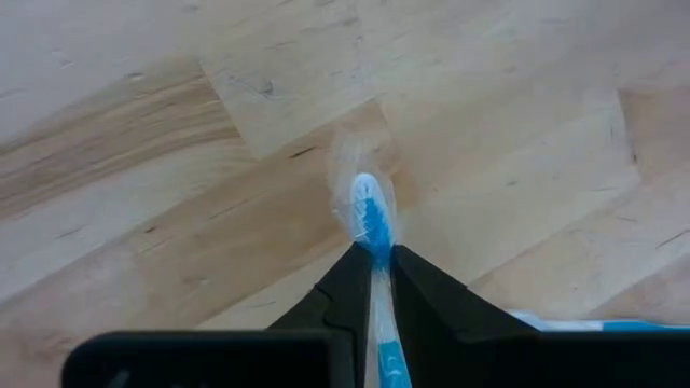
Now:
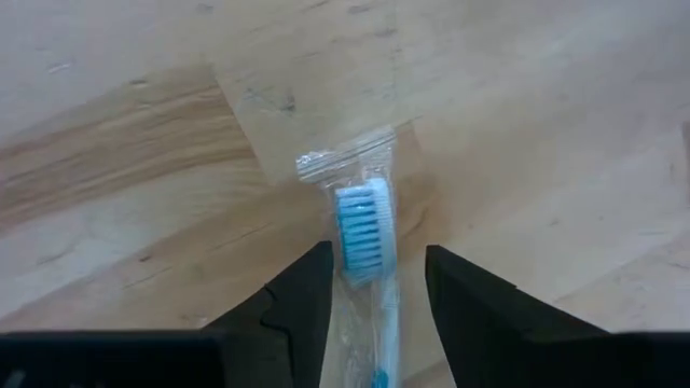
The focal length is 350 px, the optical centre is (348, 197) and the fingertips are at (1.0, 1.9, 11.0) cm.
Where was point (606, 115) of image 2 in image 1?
[548, 86]
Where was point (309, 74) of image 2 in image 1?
[284, 61]
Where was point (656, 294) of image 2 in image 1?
[606, 246]
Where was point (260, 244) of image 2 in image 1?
[251, 212]
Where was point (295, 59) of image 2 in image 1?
[271, 49]
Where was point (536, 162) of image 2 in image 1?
[489, 129]
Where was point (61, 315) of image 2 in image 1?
[81, 282]
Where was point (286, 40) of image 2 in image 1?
[261, 32]
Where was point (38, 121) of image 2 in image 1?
[52, 112]
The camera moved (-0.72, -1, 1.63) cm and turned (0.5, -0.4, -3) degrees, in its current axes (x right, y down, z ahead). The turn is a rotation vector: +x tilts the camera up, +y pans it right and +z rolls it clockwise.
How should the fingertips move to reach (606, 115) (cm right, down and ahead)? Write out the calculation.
Same point in image 1: (548, 86)
Lens distortion: small
With the camera's turn undone = (548, 86) rotated by (-0.5, 0.4, 3) degrees = (556, 100)
Shift in x = 556 - 606 = -50 px
Pixels from centre = 556 - 348 = 208 px
Depth = (focal length * move right - pixels from centre * move ahead) / shift = (350 * (-0.72) - 208 * 1.63) / (-50) = (-252 - 339.04) / (-50) = -591.04 / (-50) = 11.8 cm
Right of the camera = (x - centre x) * depth / focal length = (606 - 348) * 11.8 / 350 = 8.7 cm
Down from the camera = (y - centre y) * depth / focal length = (115 - 197) * 11.8 / 350 = -2.8 cm
From the fingertips = (right, down, depth) - fingertips = (8.7, -2.8, 11.8) - (1.0, 1.9, 11.0) = (7.7, -4.7, 0.8) cm
Between the fingers? no
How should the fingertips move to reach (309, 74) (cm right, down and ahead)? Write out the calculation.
Same point in image 1: (284, 61)
Lens distortion: small
With the camera's turn undone = (284, 61) rotated by (-0.5, 0.4, 3) degrees = (294, 62)
Shift in x = 294 - 309 = -15 px
Pixels from centre = 294 - 348 = -54 px
Depth = (focal length * move right - pixels from centre * move ahead) / shift = (350 * (-0.72) - (-54) * 1.63) / (-15) = (-252 - (-88.02)) / (-15) = -163.98 / (-15) = 10.9 cm
Right of the camera = (x - centre x) * depth / focal length = (309 - 348) * 10.9 / 350 = -1.2 cm
Down from the camera = (y - centre y) * depth / focal length = (74 - 197) * 10.9 / 350 = -3.8 cm
From the fingertips = (right, down, depth) - fingertips = (-1.2, -3.8, 10.9) - (1.0, 1.9, 11.0) = (-2.2, -5.7, -0.1) cm
Between the fingers? no
